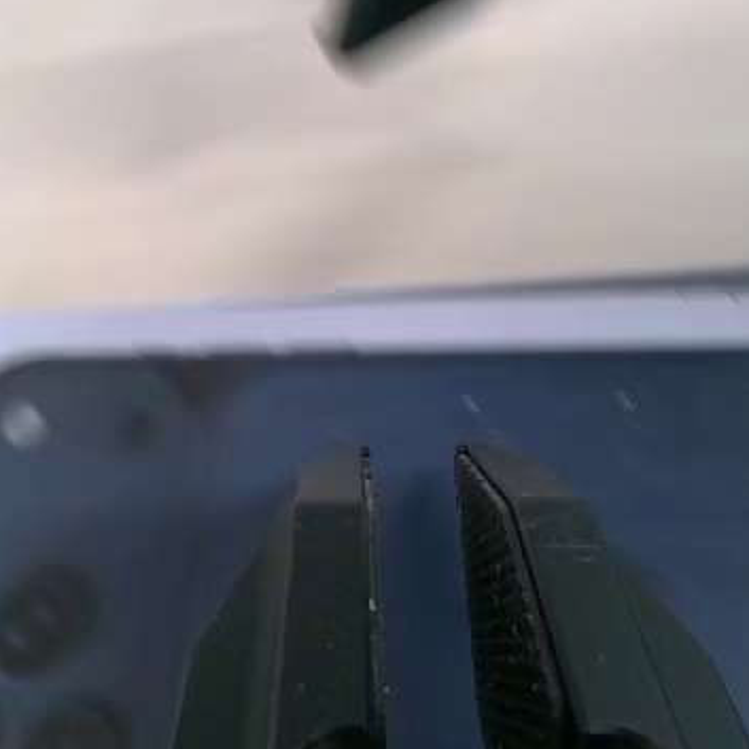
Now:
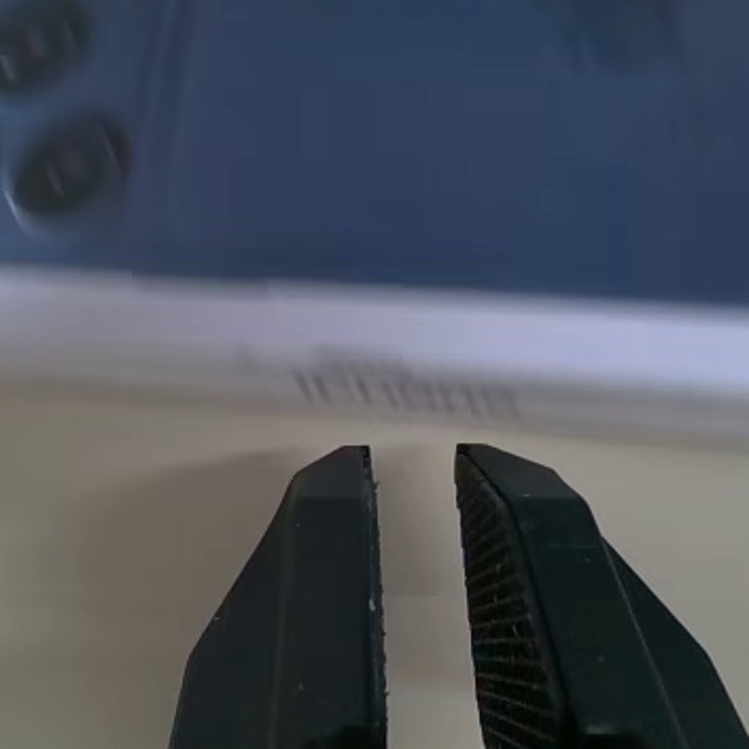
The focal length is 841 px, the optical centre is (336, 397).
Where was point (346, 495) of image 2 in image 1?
on the gripper
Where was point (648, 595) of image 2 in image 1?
on the gripper
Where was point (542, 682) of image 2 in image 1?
on the gripper
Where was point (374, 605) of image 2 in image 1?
on the gripper
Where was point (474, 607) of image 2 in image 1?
on the gripper
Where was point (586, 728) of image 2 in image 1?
on the gripper
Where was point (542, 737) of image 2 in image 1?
on the gripper
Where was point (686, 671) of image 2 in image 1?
on the gripper
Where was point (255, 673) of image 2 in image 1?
on the gripper
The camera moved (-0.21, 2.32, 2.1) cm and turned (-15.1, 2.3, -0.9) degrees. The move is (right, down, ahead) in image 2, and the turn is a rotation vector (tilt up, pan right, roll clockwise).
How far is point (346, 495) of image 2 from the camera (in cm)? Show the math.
In image 1: it moves with the camera, so can't triangulate
Depth ≈ 8.0 cm
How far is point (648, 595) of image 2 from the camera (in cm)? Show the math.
In image 1: it moves with the camera, so can't triangulate
Depth ≈ 6.9 cm
